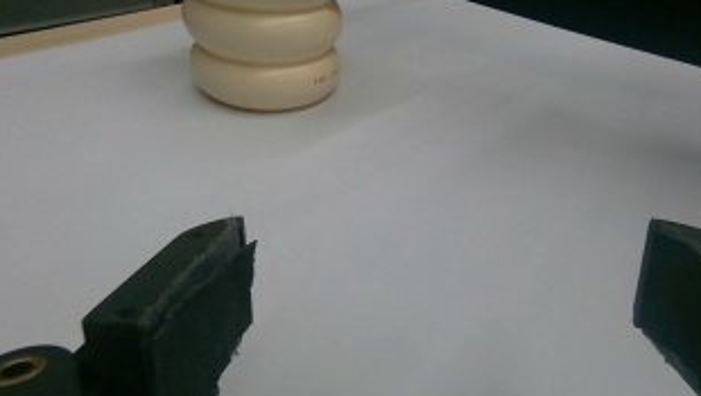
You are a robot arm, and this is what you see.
[INFO] the spot at (x=283, y=286)-to-spot at (x=356, y=89) depth gap: 160 mm.
[INFO] the spot at (x=141, y=225)-to-spot at (x=480, y=46) depth gap: 236 mm.
[INFO] the spot at (x=109, y=238)-to-spot at (x=41, y=87) depth gap: 109 mm.
[INFO] measured depth of the spot at (x=3, y=204): 249 mm.
[INFO] the spot at (x=109, y=238) to the spot at (x=141, y=225) straight line: 15 mm.
[INFO] the spot at (x=41, y=87) to the spot at (x=3, y=204) dist: 128 mm.
[INFO] real distance the spot at (x=480, y=46) to the spot at (x=356, y=89): 174 mm.
